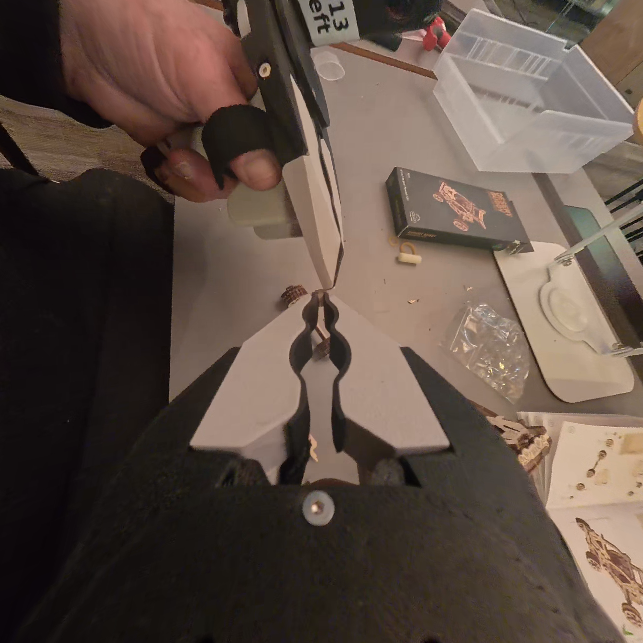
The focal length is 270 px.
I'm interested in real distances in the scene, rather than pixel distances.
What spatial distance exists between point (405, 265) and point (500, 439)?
0.27 meters

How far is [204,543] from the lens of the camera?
4.5 centimetres

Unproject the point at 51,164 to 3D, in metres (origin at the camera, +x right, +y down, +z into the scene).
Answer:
(-0.925, -0.539, 0.925)

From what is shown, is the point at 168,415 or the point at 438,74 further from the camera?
the point at 438,74

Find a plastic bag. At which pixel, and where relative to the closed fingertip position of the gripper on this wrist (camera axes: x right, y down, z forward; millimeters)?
(487, 348), offset (179, 44, 139)

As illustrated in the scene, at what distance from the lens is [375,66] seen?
45.7 cm

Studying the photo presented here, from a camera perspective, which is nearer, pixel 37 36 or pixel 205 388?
pixel 205 388

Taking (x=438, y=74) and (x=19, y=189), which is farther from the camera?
(x=438, y=74)

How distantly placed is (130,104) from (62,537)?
24.7cm

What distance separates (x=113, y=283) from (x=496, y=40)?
0.67 m

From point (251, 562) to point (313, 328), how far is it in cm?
9.3

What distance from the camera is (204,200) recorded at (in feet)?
0.61

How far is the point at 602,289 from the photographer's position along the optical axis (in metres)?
0.42

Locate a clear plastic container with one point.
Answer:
(521,97)

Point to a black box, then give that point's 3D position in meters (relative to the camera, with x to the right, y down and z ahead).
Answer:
(455,208), at (0.170, -0.142, 0.340)

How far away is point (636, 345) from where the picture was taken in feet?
1.30

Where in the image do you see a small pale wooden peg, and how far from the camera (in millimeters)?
[317, 295], 132 millimeters

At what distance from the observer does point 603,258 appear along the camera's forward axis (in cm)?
45.6

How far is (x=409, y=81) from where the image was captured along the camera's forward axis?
47.2 cm

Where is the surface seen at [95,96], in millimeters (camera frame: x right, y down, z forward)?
(-125, -124, 149)

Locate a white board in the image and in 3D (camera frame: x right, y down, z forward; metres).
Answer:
[556,313], at (0.305, -0.011, 0.349)

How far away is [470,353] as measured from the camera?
290 mm
